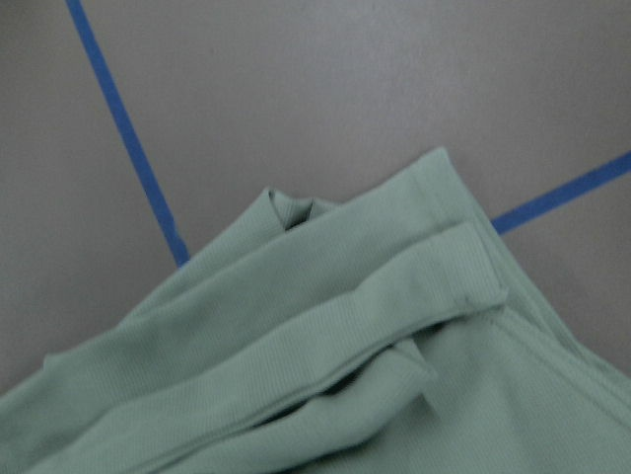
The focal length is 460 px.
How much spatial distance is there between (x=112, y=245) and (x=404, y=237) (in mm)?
173

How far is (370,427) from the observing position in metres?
0.21

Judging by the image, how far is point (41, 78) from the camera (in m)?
0.31

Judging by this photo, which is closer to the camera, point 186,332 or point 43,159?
point 186,332

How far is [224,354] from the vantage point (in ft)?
0.82

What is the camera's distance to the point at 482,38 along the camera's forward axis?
0.27 metres

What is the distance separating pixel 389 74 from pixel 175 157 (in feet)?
0.46

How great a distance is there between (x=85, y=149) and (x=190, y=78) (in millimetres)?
82

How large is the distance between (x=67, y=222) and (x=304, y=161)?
15.2 cm

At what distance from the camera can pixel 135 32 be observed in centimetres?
30.3

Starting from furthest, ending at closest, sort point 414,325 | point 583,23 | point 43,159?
point 43,159, point 583,23, point 414,325

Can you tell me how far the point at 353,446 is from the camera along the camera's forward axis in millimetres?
220

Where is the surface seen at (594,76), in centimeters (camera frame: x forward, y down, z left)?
(25.2, -8.8, -15.4)

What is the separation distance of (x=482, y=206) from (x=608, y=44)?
117 mm

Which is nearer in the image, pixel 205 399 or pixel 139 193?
pixel 205 399

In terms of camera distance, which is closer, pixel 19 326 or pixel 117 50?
pixel 19 326

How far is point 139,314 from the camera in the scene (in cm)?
25.9

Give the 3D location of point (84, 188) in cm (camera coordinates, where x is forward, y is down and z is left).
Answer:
(28.7, -3.0, 14.6)

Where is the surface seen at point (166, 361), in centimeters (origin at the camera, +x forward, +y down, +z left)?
(25.2, 7.0, 8.3)

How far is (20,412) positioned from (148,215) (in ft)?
0.43

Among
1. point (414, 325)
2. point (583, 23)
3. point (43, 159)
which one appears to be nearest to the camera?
point (414, 325)

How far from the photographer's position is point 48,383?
25.5cm

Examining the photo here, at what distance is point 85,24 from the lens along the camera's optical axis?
1.017 feet
